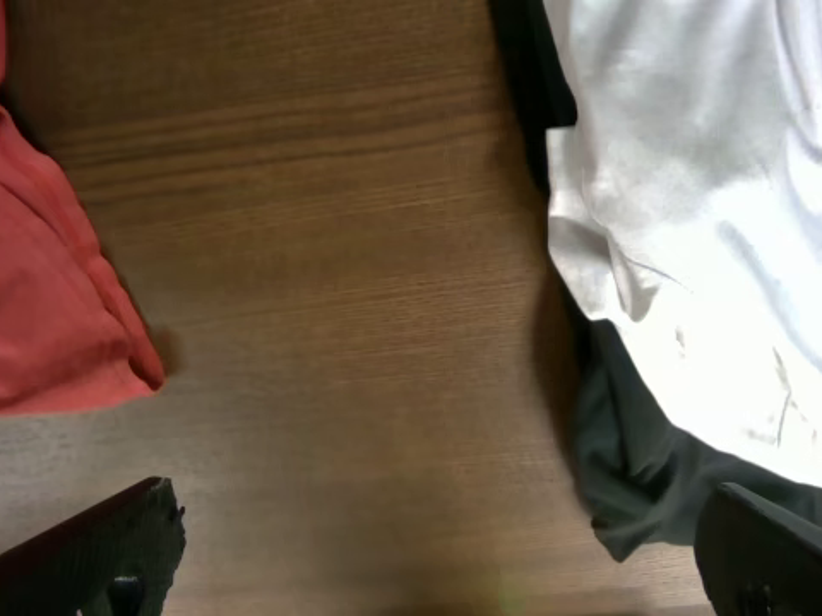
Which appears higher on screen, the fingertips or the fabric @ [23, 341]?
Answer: the fabric @ [23, 341]
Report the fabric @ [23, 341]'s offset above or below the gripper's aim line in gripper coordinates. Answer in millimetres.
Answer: down by 77
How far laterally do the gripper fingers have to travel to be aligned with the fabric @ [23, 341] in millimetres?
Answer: left by 238
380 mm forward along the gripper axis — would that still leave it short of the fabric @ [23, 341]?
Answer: nope
